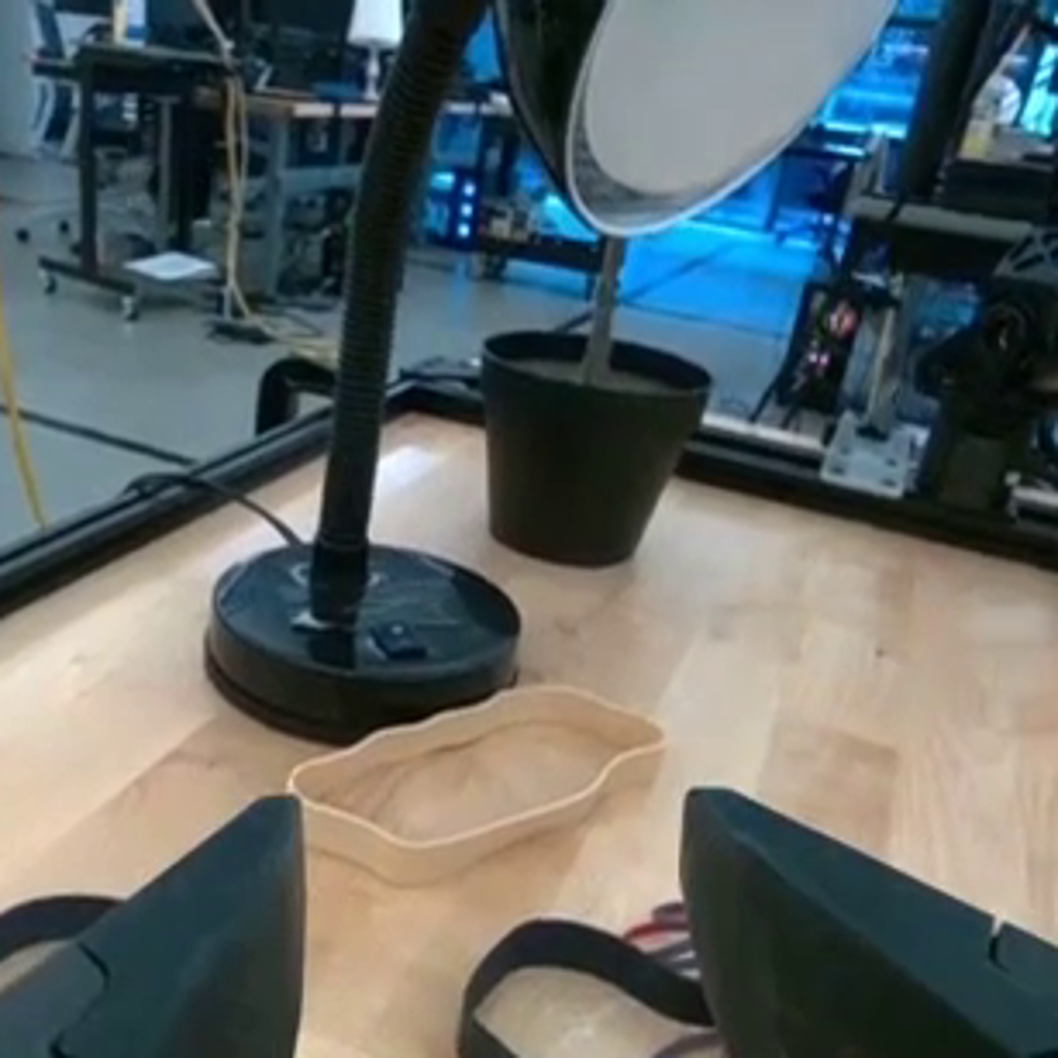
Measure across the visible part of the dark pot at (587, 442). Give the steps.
Physical span ≈ 9.6 cm
Edge pixels: (487, 448), (680, 448)
Apparent span = 680 - 487 = 193 px
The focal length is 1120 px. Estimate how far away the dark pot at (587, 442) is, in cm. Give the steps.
Distance from the camera = focal length × physical span / apparent span = 1120 × 9.6 / 193 = 55.7 cm
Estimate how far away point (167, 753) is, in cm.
38.9
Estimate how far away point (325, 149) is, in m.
4.760
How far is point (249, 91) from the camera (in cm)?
423.0
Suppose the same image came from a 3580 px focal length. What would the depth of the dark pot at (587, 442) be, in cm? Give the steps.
Distance from the camera = focal length × physical span / apparent span = 3580 × 9.6 / 193 = 178.1 cm
